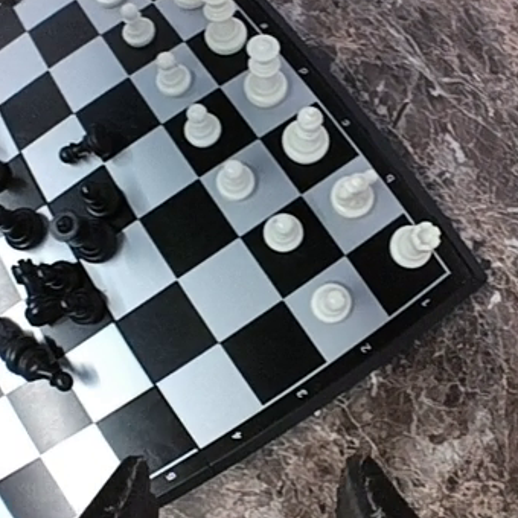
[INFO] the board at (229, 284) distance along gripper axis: 11.9 cm
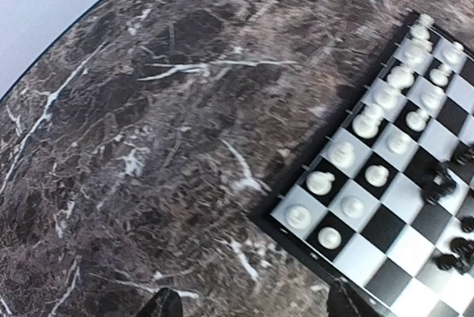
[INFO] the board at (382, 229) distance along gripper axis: 11.3 cm
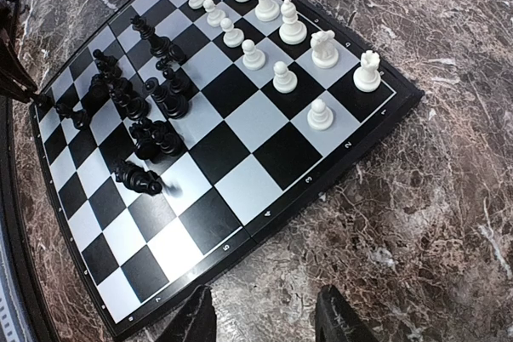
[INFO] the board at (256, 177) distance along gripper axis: 9.3 cm
